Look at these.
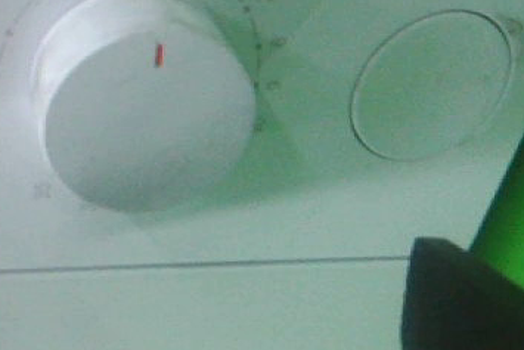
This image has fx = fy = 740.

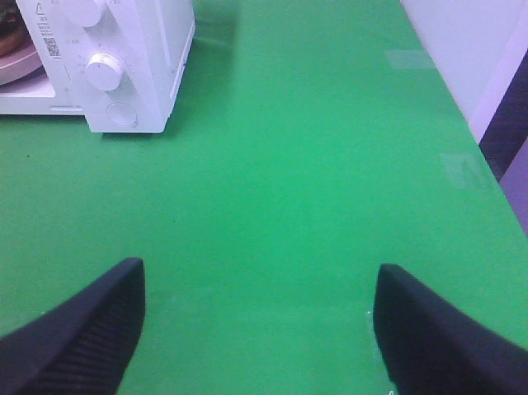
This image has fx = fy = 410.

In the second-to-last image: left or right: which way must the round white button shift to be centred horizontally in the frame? left
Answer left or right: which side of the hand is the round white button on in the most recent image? left
